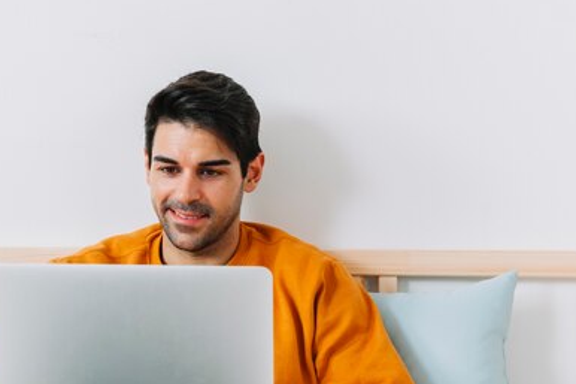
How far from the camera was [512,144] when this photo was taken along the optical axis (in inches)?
75.3

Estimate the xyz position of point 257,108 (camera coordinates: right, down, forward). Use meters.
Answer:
(-0.05, -0.15, 1.91)

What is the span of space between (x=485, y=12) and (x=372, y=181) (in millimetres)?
359

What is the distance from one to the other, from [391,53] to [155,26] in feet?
1.40

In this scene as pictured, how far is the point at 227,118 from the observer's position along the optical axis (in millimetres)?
1731

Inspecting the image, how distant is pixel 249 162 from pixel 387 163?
275 millimetres

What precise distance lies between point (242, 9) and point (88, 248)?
1.71 ft

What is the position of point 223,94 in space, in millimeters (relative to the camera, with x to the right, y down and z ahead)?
(-104, -155, 1742)

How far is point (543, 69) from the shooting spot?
192 centimetres

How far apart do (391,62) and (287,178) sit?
0.28 m

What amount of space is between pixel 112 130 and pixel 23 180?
0.18m

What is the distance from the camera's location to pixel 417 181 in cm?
192

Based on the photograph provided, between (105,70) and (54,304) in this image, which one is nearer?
(54,304)

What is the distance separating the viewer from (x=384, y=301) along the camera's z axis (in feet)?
5.90

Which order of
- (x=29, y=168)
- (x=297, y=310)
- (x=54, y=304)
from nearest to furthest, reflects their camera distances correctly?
(x=54, y=304) < (x=297, y=310) < (x=29, y=168)

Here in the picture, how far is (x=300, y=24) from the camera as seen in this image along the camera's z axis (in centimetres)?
195

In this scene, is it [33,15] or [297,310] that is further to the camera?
[33,15]

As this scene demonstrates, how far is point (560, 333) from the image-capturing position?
74.3 inches

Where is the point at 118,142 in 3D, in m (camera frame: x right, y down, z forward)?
(-0.31, -0.09, 1.97)

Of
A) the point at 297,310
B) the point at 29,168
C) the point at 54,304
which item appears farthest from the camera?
the point at 29,168

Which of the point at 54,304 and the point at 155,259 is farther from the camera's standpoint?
the point at 155,259

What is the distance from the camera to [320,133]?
1936 millimetres

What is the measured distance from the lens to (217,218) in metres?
1.70
